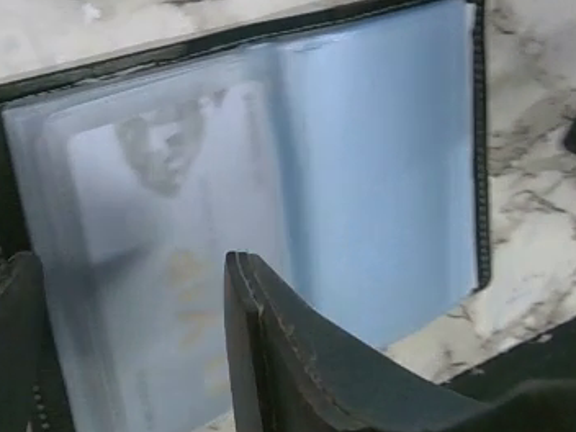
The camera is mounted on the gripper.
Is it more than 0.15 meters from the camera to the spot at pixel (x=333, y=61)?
yep

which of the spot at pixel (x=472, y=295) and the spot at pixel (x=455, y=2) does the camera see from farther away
spot at pixel (x=472, y=295)

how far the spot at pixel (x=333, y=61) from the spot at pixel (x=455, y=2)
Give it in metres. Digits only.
0.05

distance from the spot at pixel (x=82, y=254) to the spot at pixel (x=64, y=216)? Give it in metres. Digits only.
0.01

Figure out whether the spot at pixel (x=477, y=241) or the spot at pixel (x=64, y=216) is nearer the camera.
spot at pixel (x=64, y=216)

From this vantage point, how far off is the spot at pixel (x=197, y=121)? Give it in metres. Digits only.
0.17

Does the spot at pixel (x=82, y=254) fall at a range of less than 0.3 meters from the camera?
yep

